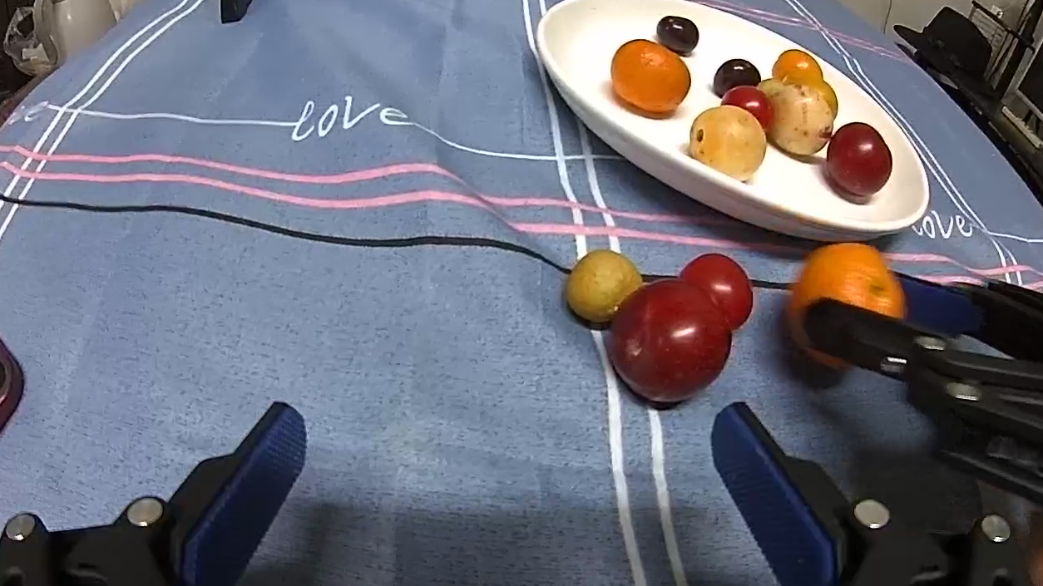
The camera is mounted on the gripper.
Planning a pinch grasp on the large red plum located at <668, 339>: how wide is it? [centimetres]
3.7 centimetres.
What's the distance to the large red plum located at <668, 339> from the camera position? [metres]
0.143 metres.
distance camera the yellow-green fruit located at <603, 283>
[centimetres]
16.9 centimetres.
